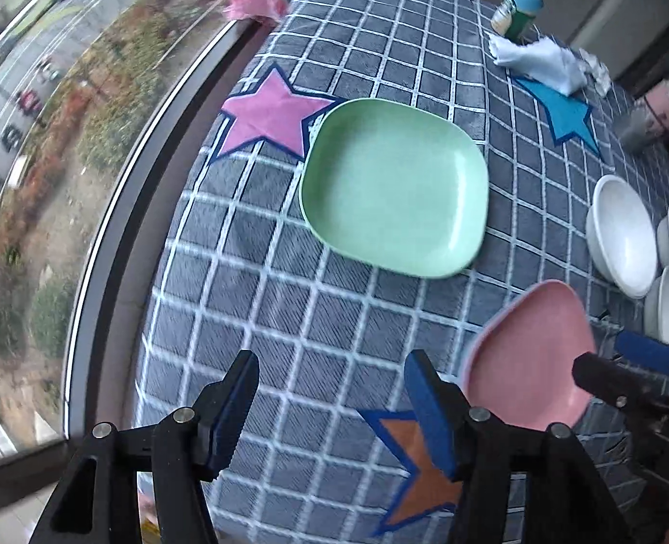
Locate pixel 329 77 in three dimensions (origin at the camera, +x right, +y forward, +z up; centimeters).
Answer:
(-0.4, 22.9, 17.7)

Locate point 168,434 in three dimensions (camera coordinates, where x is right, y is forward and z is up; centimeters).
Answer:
(-4.4, 6.1, -4.3)

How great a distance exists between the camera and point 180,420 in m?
0.068

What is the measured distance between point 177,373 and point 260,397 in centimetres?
6.4

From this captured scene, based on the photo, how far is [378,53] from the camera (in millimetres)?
241

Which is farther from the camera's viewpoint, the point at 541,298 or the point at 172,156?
the point at 172,156

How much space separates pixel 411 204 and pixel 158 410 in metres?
0.247

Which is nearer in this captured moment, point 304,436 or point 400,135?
point 304,436

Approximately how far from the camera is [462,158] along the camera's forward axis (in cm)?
22.0

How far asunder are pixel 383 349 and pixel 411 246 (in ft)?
0.244

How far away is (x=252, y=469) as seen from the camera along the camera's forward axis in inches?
7.00

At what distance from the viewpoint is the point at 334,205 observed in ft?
0.684

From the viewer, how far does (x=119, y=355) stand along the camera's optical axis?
2.064ft

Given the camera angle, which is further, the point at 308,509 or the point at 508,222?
the point at 508,222

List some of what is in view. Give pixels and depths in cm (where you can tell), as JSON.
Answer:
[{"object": "green square plate", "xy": [394, 188], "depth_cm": 21.4}, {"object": "green-capped bottle", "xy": [522, 7]}, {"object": "large white bowl", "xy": [621, 236]}, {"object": "pink square plate", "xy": [529, 355], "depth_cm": 19.5}]

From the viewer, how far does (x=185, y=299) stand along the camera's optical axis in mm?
192

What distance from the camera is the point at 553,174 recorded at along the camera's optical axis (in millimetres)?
228

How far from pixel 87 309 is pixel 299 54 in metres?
0.709
